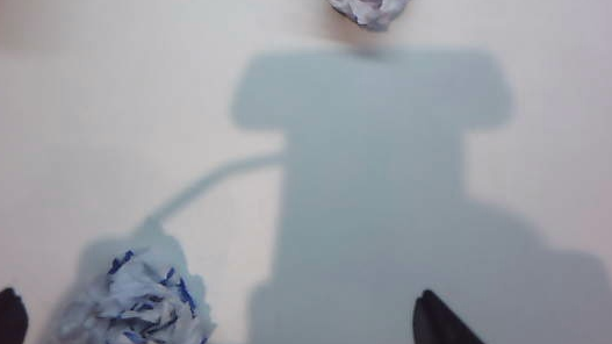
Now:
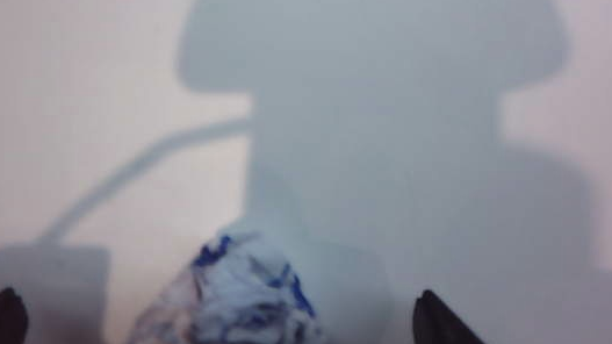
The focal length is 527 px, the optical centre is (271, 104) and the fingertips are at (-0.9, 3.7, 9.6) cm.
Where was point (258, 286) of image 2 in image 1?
[148, 283]
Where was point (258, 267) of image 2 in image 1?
[149, 270]
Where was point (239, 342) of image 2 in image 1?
[131, 319]
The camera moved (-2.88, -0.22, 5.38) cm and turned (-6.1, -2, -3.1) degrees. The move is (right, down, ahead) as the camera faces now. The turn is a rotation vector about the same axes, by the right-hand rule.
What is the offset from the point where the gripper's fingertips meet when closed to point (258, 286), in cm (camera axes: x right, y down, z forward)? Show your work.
Match in image 1: (148, 283)
Lens distortion: small
Without the rotation = (148, 283) rotated by (6.1, 2, 3.1) degrees = (163, 215)
Disparity in x = 163 − 258 = -95 px
Pixels from centre = 163 − 271 = -108 px
Depth = (focal length × move right − pixels from centre × move ahead) / disparity = (527 × (-2.88) − (-108) × 5.38) / (-95) = (-1517.76 − (-581.04)) / (-95) = -936.72 / (-95) = 9.9 cm
Right of the camera = (x − centre x) × depth / focal length = (258 − 271) × 9.9 / 527 = -0.2 cm
Down from the camera = (y − centre y) × depth / focal length = (286 − 104) × 9.9 / 527 = 3.4 cm
Offset = (right, down, depth) − fingertips = (-0.2, 3.4, 9.9) − (-0.9, 3.7, 9.6) = (0.7, -0.3, 0.3) cm
If I closed now, would that point be between the fingertips? yes
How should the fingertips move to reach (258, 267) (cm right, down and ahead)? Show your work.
Match in image 1: (149, 270)
Lens distortion: small
Without the rotation = (149, 270) rotated by (6.1, 2, 3.1) degrees = (164, 203)
Disparity in x = 164 − 258 = -94 px
Pixels from centre = 164 − 271 = -107 px
Depth = (focal length × move right − pixels from centre × move ahead) / disparity = (527 × (-2.88) − (-107) × 5.38) / (-94) = (-1517.76 − (-575.66)) / (-94) = -942.1 / (-94) = 10.0 cm
Right of the camera = (x − centre x) × depth / focal length = (258 − 271) × 10.0 / 527 = -0.2 cm
Down from the camera = (y − centre y) × depth / focal length = (267 − 104) × 10.0 / 527 = 3.1 cm
Offset = (right, down, depth) − fingertips = (-0.2, 3.1, 10.0) − (-0.9, 3.7, 9.6) = (0.7, -0.6, 0.4) cm
If I closed now, would that point be between the fingertips? maybe
